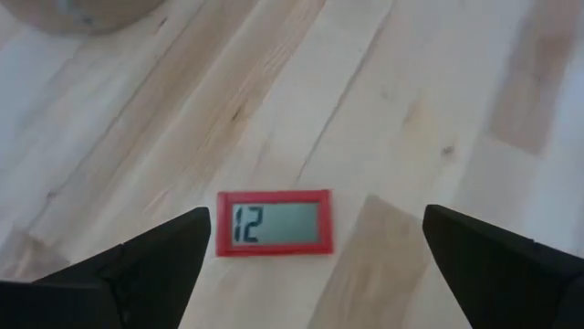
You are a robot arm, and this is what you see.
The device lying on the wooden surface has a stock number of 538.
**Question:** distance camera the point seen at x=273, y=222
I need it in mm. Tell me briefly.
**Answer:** 163 mm or so.

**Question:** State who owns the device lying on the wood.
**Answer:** Can't tell from the photo.

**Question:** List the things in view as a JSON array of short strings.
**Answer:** ["red-framed display", "wooden surface", "left gripper finger", "right gripper finger", "blurry rounded object"]

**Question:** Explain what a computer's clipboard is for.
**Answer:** It temporarily holds copied or cut content so that it can be pasted elsewhere.

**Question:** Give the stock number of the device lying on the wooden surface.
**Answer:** 538

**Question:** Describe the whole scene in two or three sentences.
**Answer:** A small rectangular device with a red frame and a grey screen lies on a light wooden surface with visible grain and darker patches. Two dark gripper fingers reach in from the lower left and lower right, on either side of the device. Part of a blurry, rounded object shows at the top left.

